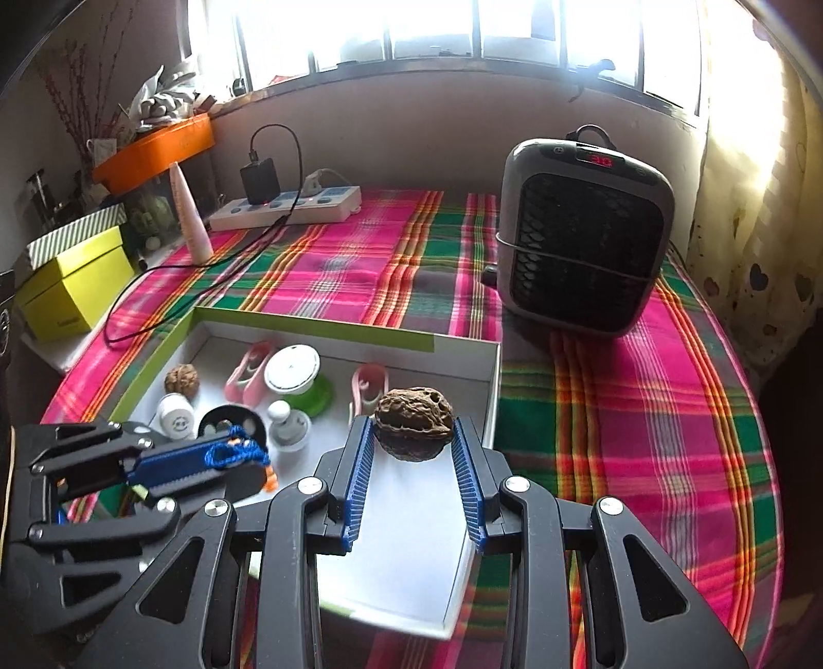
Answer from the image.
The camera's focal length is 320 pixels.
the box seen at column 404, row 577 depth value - 120 mm
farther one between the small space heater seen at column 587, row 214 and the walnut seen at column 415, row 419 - the small space heater
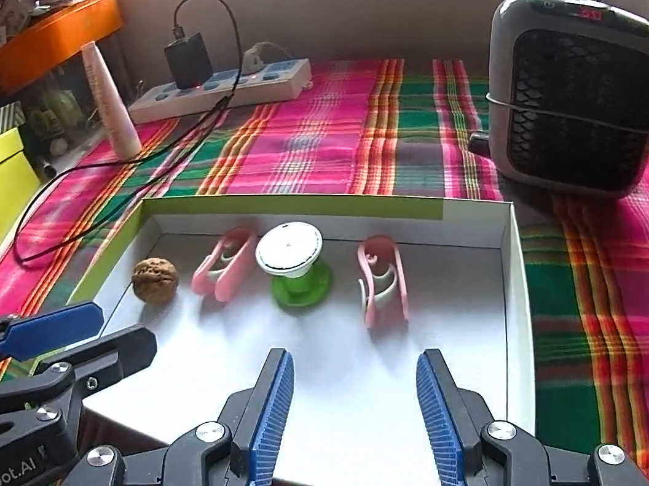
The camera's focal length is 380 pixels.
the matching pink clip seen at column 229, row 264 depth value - 214 mm
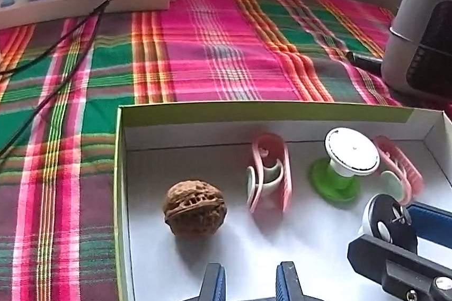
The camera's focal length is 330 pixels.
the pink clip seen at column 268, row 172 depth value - 180 mm
